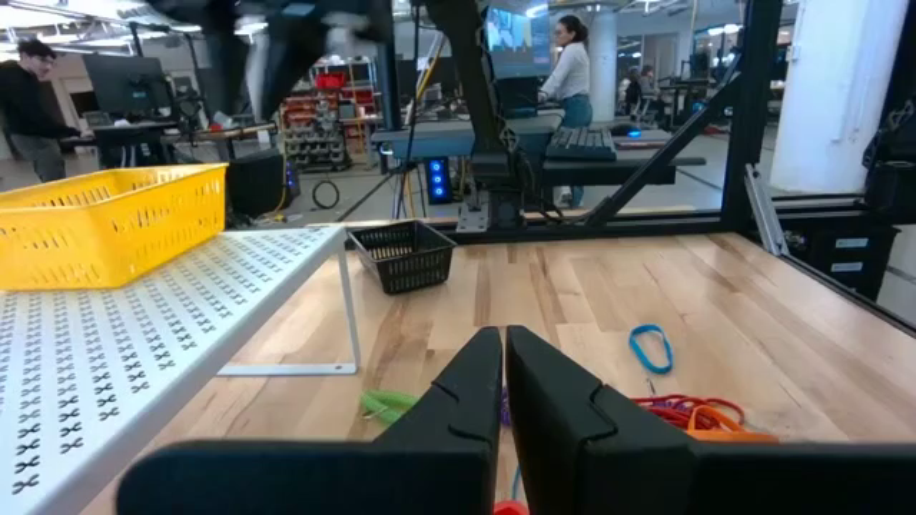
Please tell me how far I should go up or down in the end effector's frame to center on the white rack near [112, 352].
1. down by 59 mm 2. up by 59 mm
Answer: 1
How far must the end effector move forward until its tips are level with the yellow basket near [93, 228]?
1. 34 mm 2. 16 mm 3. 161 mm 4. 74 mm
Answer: 3
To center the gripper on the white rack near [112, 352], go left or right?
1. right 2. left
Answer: 2
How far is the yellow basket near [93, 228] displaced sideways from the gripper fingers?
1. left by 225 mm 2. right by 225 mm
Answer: 1
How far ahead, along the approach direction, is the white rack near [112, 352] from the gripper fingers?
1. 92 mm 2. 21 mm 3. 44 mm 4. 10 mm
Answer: 1
